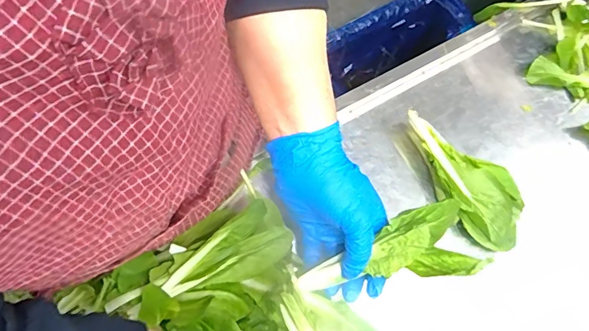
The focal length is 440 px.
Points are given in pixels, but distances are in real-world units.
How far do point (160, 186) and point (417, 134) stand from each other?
34.9 cm

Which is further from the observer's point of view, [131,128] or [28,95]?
[131,128]

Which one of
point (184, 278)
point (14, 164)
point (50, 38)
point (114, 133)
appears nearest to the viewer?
point (50, 38)

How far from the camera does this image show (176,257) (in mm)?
455

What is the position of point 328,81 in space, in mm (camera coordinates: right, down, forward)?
(29, -71, 363)

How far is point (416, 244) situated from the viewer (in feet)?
1.22

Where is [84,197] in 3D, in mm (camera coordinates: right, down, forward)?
(-110, 16, 236)

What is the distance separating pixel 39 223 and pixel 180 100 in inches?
3.67

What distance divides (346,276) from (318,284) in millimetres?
28

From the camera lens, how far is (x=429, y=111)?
0.59 meters

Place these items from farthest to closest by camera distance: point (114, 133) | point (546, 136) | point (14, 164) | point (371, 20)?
point (371, 20), point (546, 136), point (114, 133), point (14, 164)

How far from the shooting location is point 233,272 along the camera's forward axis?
45.6 cm

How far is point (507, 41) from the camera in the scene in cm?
62.4

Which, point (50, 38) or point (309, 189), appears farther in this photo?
point (309, 189)

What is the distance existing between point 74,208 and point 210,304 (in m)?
0.24

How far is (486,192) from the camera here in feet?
1.64

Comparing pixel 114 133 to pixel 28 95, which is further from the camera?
pixel 114 133

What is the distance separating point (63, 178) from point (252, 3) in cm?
19.3

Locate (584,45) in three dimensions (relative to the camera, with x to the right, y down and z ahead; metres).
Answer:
(0.417, -0.172, 0.603)

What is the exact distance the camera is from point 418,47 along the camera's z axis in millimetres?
1006

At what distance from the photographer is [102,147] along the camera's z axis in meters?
0.22

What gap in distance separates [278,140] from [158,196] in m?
0.12

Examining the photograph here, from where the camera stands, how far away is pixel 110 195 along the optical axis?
0.25 metres
